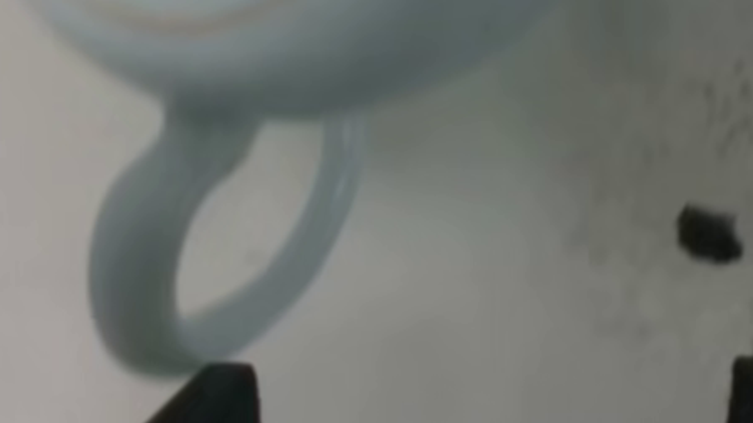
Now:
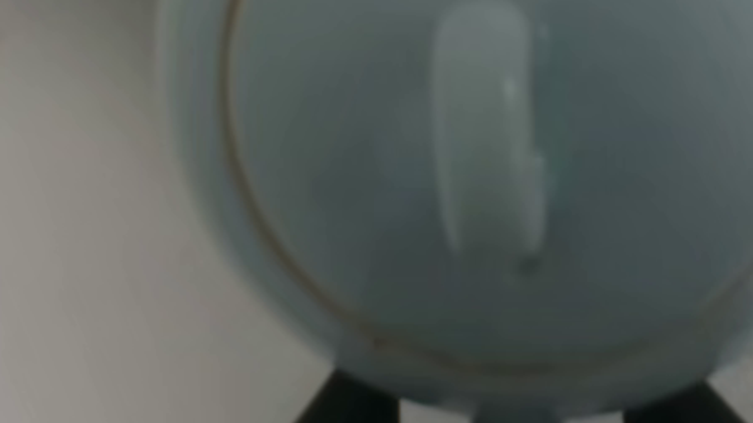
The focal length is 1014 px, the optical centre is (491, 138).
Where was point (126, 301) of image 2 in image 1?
[71, 87]
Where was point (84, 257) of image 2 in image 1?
[46, 41]
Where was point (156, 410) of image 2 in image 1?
[79, 191]
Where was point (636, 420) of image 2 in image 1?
on the gripper
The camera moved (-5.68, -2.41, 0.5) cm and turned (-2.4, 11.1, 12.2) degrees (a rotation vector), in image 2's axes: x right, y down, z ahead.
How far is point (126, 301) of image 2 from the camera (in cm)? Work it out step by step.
Match in image 1: (71, 87)
Lens distortion: small
Without the rotation = (71, 87) rotated by (2.4, -11.1, -12.2) degrees = (-188, 159)
Disparity in x = -188 - 126 = -314 px
Pixels from centre = -188 - 491 = -679 px
Depth = (focal length · move right - pixels from centre · move ahead) / disparity = (1014 · (-5.68) - (-679) · 0.5) / (-314) = (-5759.52 - (-339.5)) / (-314) = -5420.02 / (-314) = 17.3 cm
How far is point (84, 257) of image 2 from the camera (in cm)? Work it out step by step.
Match in image 1: (46, 41)
Lens distortion: small
Without the rotation = (46, 41) rotated by (2.4, -11.1, -12.2) degrees = (-231, 115)
Disparity in x = -231 - 84 = -315 px
Pixels from centre = -231 - 491 = -722 px
Depth = (focal length · move right - pixels from centre · move ahead) / disparity = (1014 · (-5.68) - (-722) · 0.5) / (-315) = (-5759.52 - (-361)) / (-315) = -5398.52 / (-315) = 17.1 cm
